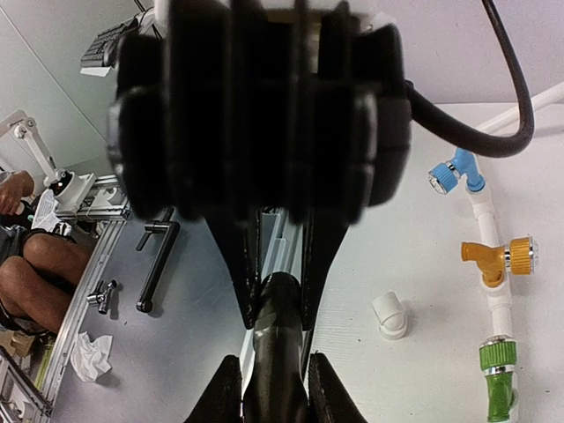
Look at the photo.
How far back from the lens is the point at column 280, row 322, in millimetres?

Roughly 108 millimetres from the viewpoint.

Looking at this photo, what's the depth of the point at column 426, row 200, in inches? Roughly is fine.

It's 18 inches away.

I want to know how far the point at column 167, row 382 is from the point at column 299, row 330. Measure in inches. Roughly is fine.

It's about 17 inches.

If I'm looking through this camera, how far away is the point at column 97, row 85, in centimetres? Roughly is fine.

About 121 centimetres.

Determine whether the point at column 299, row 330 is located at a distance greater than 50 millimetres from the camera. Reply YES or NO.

YES

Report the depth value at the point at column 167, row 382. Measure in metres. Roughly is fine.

The camera is 0.41 metres from the point at column 167, row 382.

